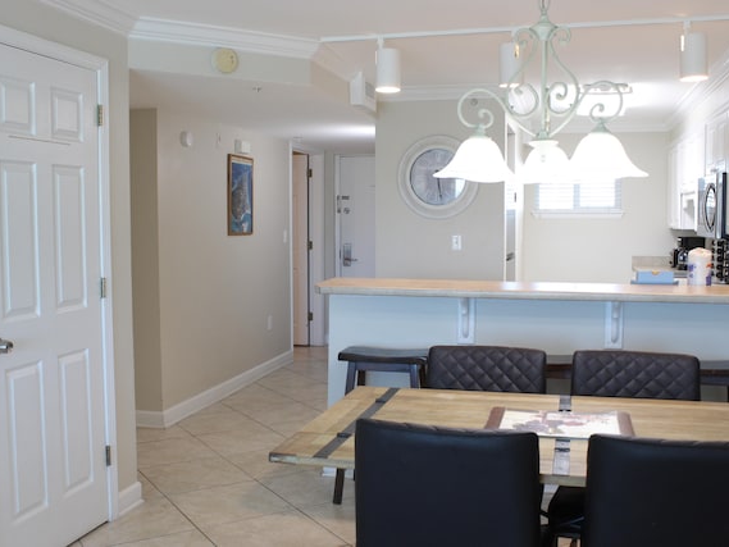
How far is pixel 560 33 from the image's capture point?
393 centimetres

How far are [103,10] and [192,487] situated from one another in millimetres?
2387

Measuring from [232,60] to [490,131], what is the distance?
91.8 inches

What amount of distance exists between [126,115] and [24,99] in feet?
2.36

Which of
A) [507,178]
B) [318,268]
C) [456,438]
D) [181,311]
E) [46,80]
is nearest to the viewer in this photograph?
[456,438]

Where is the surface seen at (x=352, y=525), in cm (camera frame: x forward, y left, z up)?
(362, 5, -115)

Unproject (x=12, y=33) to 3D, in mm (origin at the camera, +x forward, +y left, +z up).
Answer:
(2995, 1329, 904)

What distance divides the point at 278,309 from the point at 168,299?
208cm

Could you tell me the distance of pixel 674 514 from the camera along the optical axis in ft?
6.28

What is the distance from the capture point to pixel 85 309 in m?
3.49

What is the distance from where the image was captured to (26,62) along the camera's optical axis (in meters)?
3.07

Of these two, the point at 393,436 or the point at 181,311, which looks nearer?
the point at 393,436

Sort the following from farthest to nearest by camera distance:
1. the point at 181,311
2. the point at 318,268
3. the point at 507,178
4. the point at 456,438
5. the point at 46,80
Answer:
the point at 318,268 > the point at 181,311 > the point at 46,80 > the point at 507,178 > the point at 456,438

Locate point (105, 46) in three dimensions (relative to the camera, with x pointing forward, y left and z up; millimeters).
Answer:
(3604, 1175, 1029)

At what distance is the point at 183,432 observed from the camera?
5.18 meters

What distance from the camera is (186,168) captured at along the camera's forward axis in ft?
17.9

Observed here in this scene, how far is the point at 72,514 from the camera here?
11.2 feet

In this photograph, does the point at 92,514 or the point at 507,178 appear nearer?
the point at 507,178

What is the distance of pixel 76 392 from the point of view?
3.43 m

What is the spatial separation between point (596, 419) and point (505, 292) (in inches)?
47.3

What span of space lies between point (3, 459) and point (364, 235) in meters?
5.61

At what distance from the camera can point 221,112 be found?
5.35 meters

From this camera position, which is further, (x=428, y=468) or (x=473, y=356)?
(x=473, y=356)
